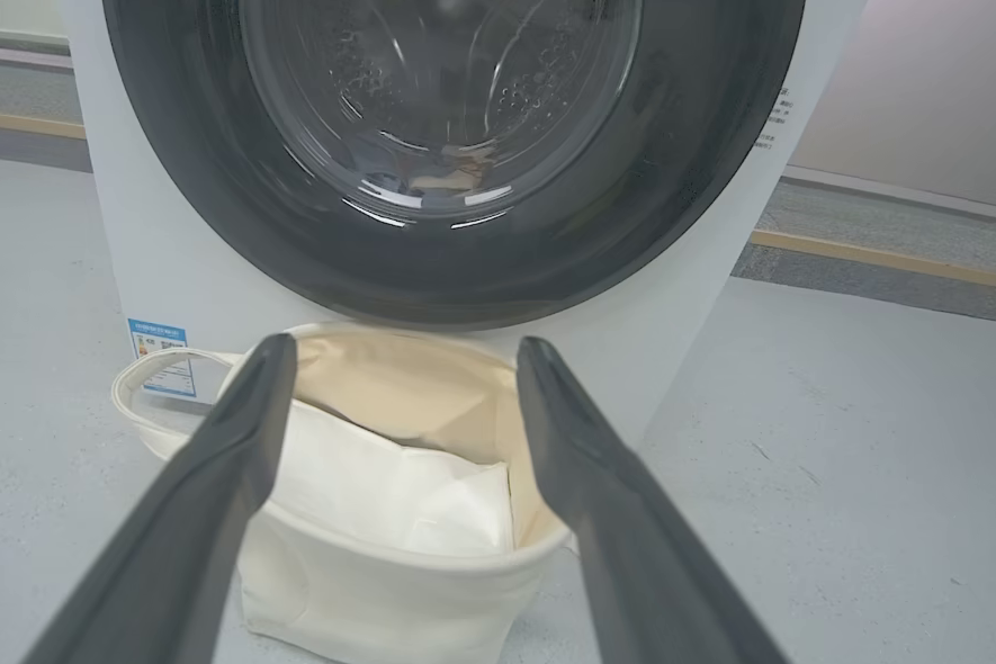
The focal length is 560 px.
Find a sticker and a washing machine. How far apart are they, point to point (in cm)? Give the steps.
Sticker: at (144, 330), depth ≈ 62.0 cm
Washing machine: at (450, 102), depth ≈ 48.1 cm
Difference in the image plane ≈ 39.6 cm
Depth difference = 62.0 - 48.1 = 13.9 cm
Straight-line distance = √(difference in the image plane² + depth difference²) = √(39.6² + 13.9²) = 42.0 cm
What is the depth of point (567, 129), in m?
0.457
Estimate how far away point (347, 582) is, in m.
0.395
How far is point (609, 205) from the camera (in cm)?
43.6
